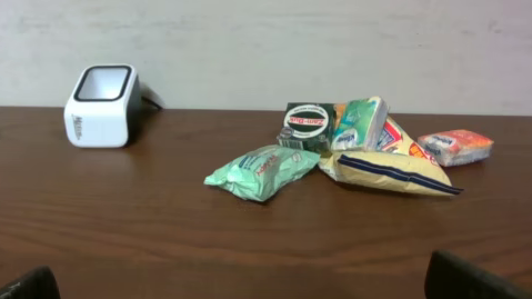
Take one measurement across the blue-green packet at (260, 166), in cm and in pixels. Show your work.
True span ≈ 5.6 cm
Edges: (251, 151), (275, 193)
Apparent span = sqrt((275 - 251)^2 + (193 - 151)^2) = 48 px
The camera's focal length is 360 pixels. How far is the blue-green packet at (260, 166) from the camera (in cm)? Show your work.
Distance from the camera = focal length * true span / apparent span = 360 * 5.6 / 48 = 42.0 cm
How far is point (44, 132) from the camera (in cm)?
56.3
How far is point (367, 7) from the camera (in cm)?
51.6
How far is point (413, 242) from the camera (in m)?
0.34
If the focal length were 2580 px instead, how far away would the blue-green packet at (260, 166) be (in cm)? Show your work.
Distance from the camera = focal length * true span / apparent span = 2580 * 5.6 / 48 = 301.0 cm
